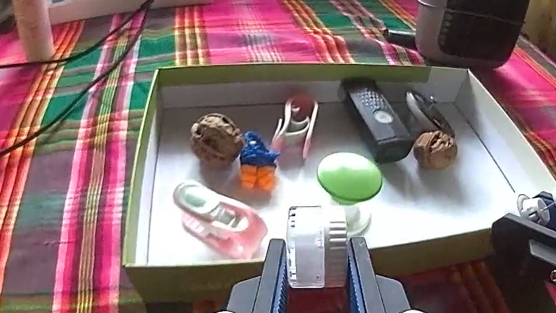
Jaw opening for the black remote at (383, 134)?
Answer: 2.8 cm.
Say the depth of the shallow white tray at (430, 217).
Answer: 21.1 cm.
